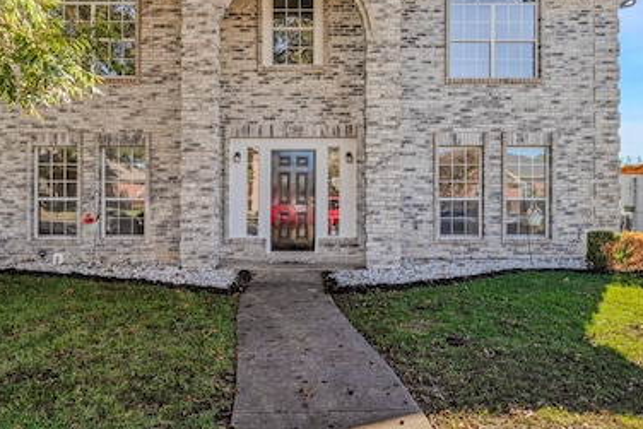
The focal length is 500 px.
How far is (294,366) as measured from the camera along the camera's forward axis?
513 centimetres

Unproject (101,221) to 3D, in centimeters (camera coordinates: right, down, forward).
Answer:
(-490, 13, 1089)

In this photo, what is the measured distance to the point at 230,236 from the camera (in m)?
11.1

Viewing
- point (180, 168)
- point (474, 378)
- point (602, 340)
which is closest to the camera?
point (474, 378)

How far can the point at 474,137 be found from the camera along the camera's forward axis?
11.5 metres

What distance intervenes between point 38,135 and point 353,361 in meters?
9.02

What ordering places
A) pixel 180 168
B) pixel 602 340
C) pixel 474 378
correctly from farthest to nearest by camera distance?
pixel 180 168, pixel 602 340, pixel 474 378

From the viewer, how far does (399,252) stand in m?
10.4

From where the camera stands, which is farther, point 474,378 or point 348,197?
point 348,197

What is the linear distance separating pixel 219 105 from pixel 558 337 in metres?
7.56

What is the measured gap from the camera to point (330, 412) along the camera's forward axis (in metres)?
4.14

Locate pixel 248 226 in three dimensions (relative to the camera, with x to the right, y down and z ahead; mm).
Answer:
(-1651, 236, 11177)

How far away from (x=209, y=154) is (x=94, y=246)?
3471mm

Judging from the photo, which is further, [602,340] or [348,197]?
[348,197]

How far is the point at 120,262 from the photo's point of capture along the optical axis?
1079cm

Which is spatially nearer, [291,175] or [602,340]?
[602,340]

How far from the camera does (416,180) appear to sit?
11501 mm

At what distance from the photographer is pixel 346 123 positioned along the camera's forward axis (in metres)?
11.1

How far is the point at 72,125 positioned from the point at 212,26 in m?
3.91

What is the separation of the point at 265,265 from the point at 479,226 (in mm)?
5007

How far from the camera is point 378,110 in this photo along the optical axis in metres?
10.0

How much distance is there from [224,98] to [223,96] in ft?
0.18

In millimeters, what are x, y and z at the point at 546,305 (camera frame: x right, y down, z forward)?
(3280, 1297, 7652)
